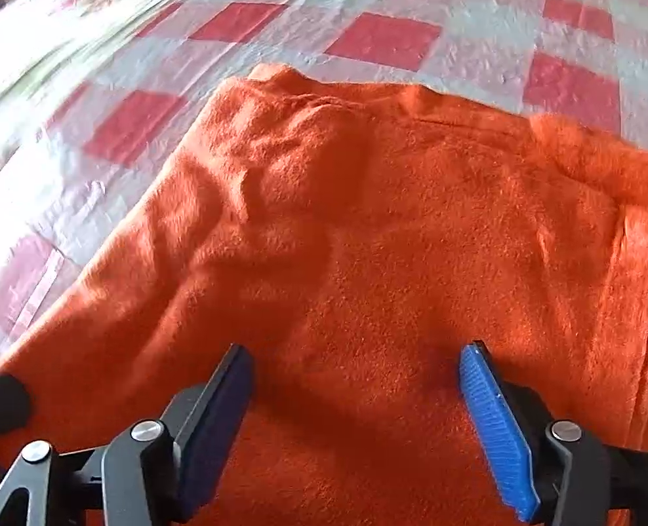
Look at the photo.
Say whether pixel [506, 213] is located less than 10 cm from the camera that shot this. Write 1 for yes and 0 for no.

0

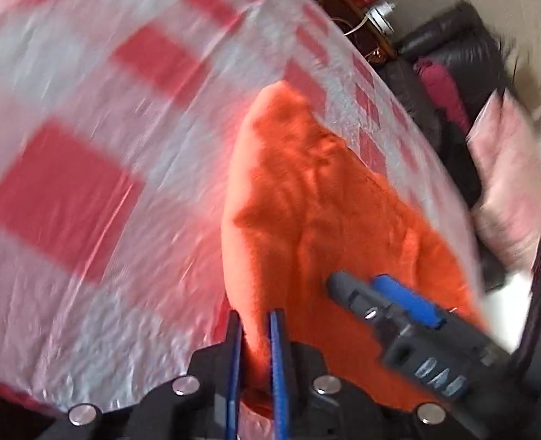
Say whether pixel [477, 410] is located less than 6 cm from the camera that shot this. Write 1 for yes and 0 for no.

0

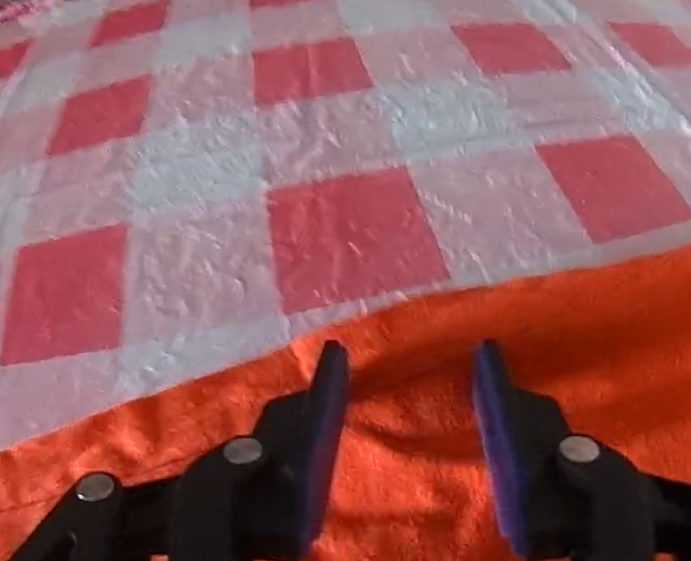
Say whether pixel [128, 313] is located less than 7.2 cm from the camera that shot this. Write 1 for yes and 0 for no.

0

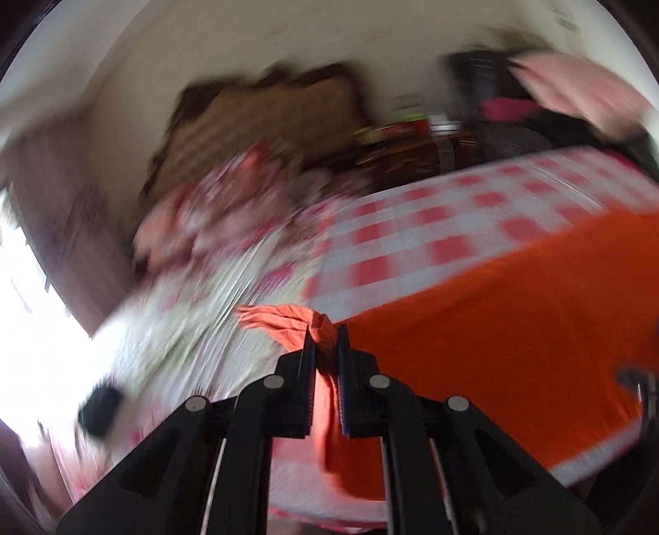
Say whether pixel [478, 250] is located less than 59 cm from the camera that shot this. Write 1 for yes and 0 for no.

1

